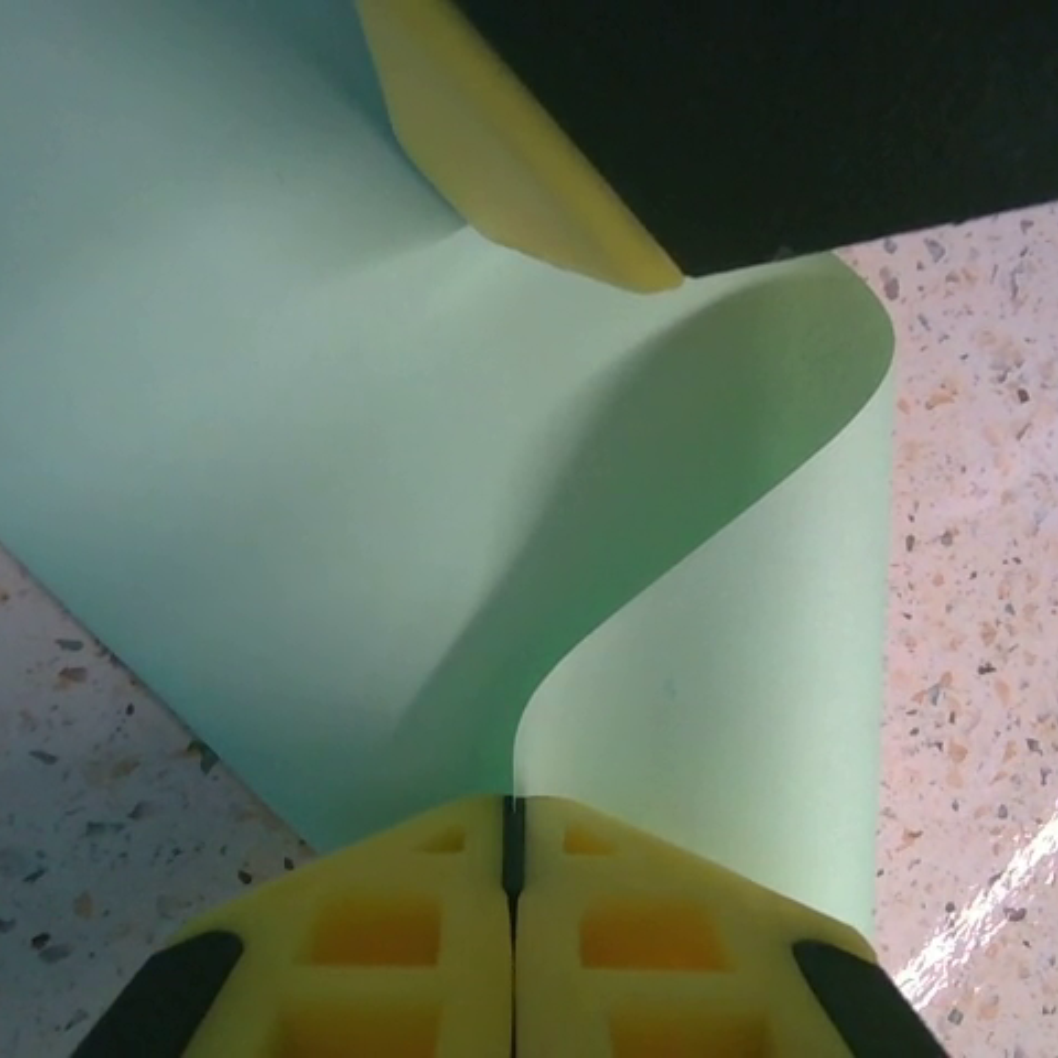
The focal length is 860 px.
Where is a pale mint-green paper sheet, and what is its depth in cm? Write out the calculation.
Position in the image: (375, 479)
Endpoints: (284, 813), (387, 131)
Span in pixels = sqrt((387 - 284)^2 + (813 - 131)^2) = 690 px
Physical span ≈ 7.9 cm
Depth = focal length * physical span / span in pixels = 860 * 7.9 / 690 = 9.8 cm
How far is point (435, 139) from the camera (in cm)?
8.0
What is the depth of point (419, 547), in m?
0.100
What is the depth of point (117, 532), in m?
0.091
